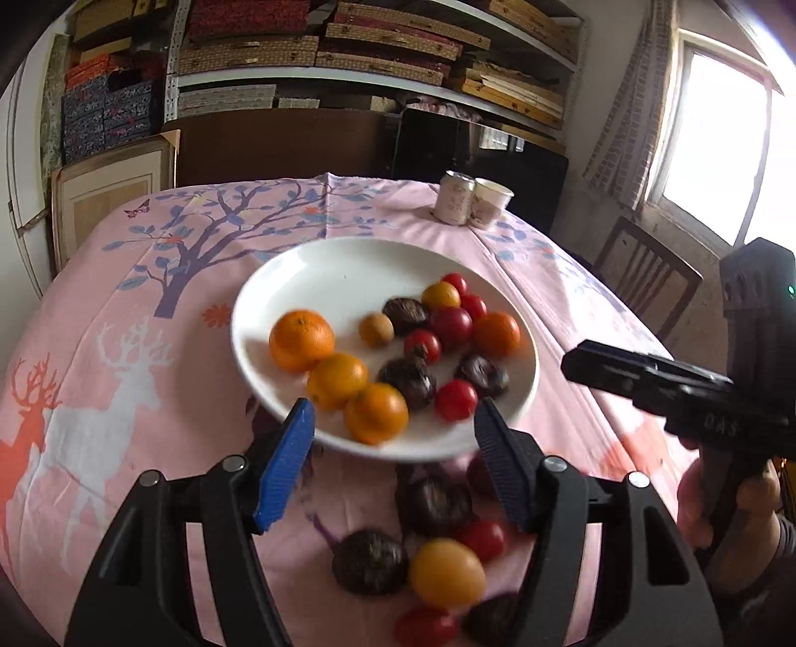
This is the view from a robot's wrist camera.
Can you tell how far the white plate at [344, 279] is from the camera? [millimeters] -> 315 millimeters
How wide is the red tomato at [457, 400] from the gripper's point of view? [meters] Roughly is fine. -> 0.03 meters
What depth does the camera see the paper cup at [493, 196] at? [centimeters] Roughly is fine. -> 49 centimeters
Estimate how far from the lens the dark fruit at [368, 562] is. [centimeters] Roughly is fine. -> 12 centimeters
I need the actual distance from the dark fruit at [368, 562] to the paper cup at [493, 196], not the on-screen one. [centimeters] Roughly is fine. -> 55 centimeters
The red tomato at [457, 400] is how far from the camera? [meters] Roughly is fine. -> 0.20 meters
